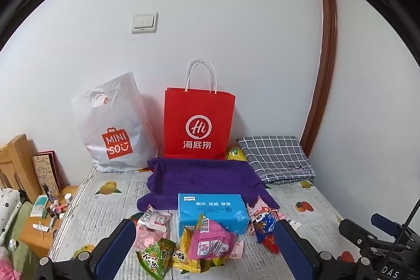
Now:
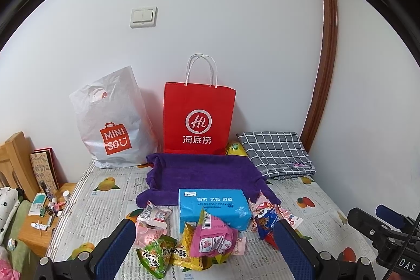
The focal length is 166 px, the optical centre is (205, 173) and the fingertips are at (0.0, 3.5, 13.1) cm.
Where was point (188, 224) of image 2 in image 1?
[187, 228]
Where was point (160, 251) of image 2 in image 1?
[160, 254]
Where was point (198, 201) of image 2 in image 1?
[197, 206]
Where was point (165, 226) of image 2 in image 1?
[164, 229]
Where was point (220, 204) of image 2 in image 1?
[218, 208]
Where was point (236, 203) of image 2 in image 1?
[234, 208]
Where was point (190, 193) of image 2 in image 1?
[189, 198]
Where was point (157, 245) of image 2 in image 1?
[157, 248]
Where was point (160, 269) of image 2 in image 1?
[159, 271]
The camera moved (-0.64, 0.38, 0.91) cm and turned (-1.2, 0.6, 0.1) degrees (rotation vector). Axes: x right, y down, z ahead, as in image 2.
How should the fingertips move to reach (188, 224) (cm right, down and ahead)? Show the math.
In image 1: (187, 228)
Lens distortion: small
Corrected for the turn = (187, 228) rotated by (1.2, -0.6, -0.1) degrees = (185, 224)
Parallax in x = 185 - 188 = -3 px, too small to triangulate
Depth by eye ~ 30.5 cm
Right of the camera ~ -3.1 cm
Down from the camera ~ 9.8 cm
From the fingertips = (right, down, depth) - fingertips = (-3.1, 9.8, 30.5) - (0.0, 3.5, 13.1) = (-3.1, 6.3, 17.4) cm
Is that point where the fingertips would close? no
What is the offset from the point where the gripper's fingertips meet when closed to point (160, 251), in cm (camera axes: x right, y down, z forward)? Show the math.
In image 1: (160, 254)
Lens distortion: too large to triangulate
Depth by eye ~ 24.5 cm
Right of the camera ~ -7.3 cm
Down from the camera ~ 12.9 cm
From the fingertips = (right, down, depth) - fingertips = (-7.3, 12.9, 24.5) - (0.0, 3.5, 13.1) = (-7.3, 9.4, 11.4) cm
Is that point where the fingertips would close? no
